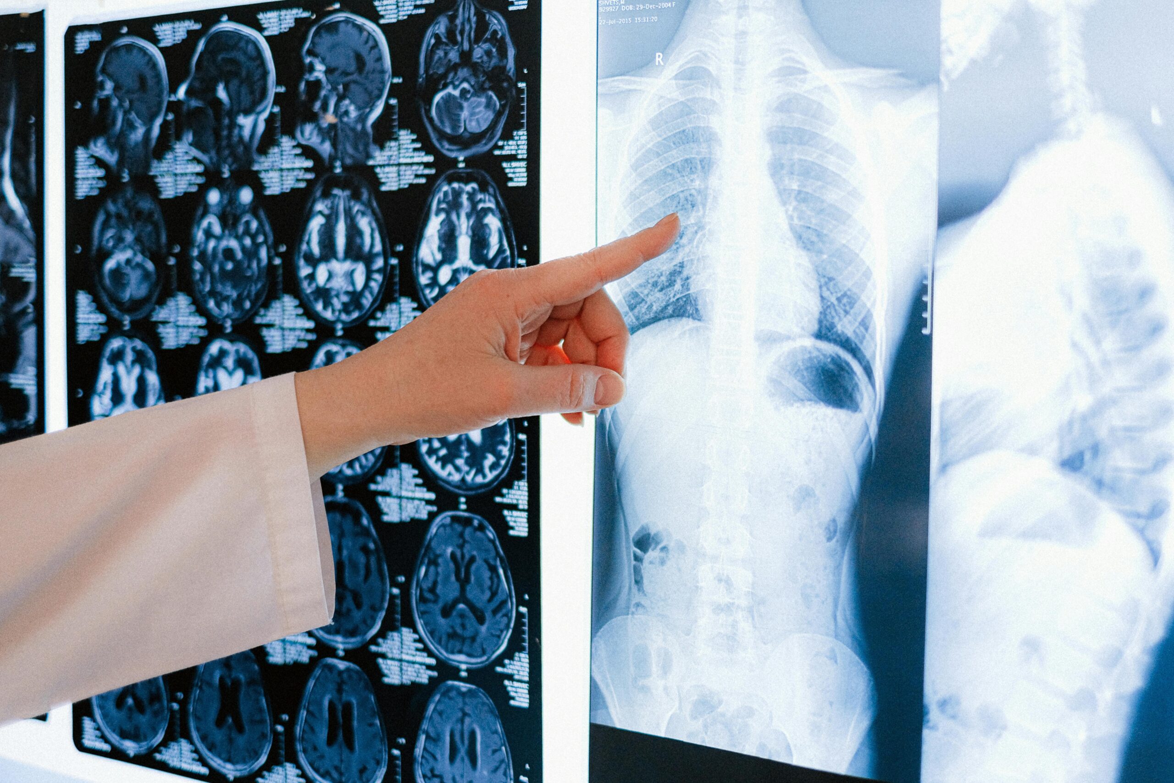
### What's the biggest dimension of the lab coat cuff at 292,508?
0.135 meters.

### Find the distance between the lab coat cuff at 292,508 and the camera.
0.550 meters.

